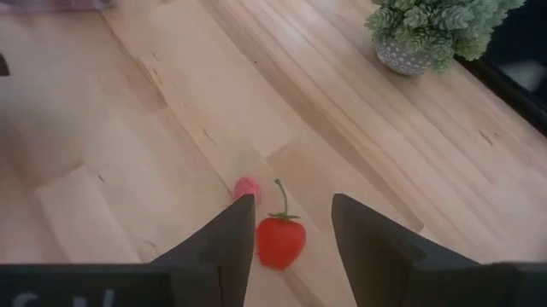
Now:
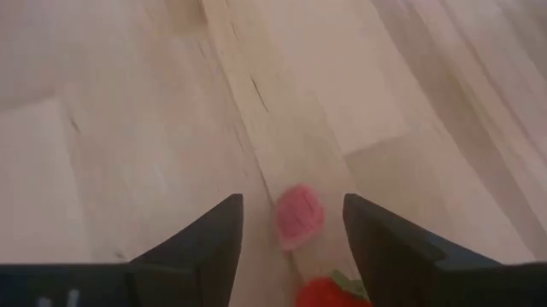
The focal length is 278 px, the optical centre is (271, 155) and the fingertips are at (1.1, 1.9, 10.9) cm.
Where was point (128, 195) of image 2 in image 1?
[146, 209]
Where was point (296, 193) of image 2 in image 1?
[242, 181]
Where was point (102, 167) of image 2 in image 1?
[125, 198]
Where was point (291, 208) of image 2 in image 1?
[241, 188]
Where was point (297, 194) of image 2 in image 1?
[243, 181]
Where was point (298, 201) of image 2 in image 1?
[244, 184]
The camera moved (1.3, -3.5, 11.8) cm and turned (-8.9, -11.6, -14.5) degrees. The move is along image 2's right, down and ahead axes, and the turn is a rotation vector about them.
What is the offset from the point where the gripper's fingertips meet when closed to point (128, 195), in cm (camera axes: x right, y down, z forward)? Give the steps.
Match in image 1: (146, 209)
Lens distortion: small
With the camera's turn undone = (146, 209) rotated by (8.9, 11.6, 14.5) degrees = (206, 140)
Parallax in x = 206 - 128 = 78 px
Pixels from centre = 206 - 271 = -65 px
Depth = (focal length * move right - pixels from centre * move ahead) / parallax = (278 * 1.3 - (-65) * 11.8) / 78 = (361.4 - (-767)) / 78 = 1128.4 / 78 = 14.5 cm
Right of the camera = (x - centre x) * depth / focal length = (128 - 271) * 14.5 / 278 = -7.5 cm
Down from the camera = (y - centre y) * depth / focal length = (195 - 155) * 14.5 / 278 = 2.1 cm
From the fingertips = (right, down, depth) - fingertips = (-7.5, 2.1, 14.5) - (1.1, 1.9, 10.9) = (-8.6, 0.2, 3.6) cm
Between the fingers? no
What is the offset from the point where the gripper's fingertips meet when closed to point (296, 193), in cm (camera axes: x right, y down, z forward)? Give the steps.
Match in image 1: (242, 181)
Lens distortion: small
With the camera's turn undone = (242, 181) rotated by (8.9, 11.6, 14.5) degrees = (298, 137)
Parallax in y = 137 - 193 = -56 px
Pixels from centre = 137 - 155 = -18 px
Depth = (focal length * move down - pixels from centre * move ahead) / parallax = (278 * (-3.5) - (-18) * 11.8) / (-56) = (-973 - (-212.4)) / (-56) = -760.6 / (-56) = 13.6 cm
Right of the camera = (x - centre x) * depth / focal length = (296 - 271) * 13.6 / 278 = 1.2 cm
Down from the camera = (y - centre y) * depth / focal length = (193 - 155) * 13.6 / 278 = 1.9 cm
From the fingertips = (right, down, depth) - fingertips = (1.2, 1.9, 13.6) - (1.1, 1.9, 10.9) = (0.1, 0.0, 2.7) cm
Between the fingers? no
